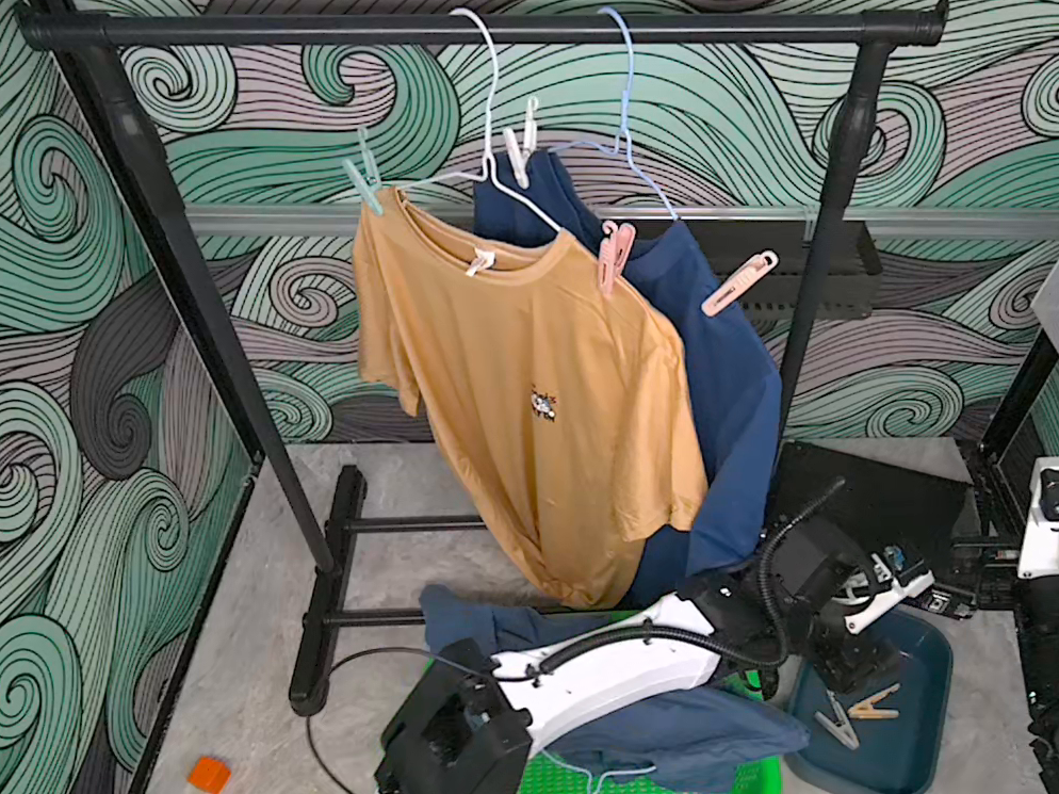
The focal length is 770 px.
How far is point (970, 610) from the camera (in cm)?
100.3
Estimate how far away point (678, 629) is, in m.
0.597
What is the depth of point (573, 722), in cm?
55.1
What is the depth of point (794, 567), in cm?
64.6
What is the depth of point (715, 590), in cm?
63.3
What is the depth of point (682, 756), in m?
0.797
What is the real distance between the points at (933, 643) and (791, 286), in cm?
46.9
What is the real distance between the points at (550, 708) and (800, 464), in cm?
73.1
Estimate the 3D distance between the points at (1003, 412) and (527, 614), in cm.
83.1
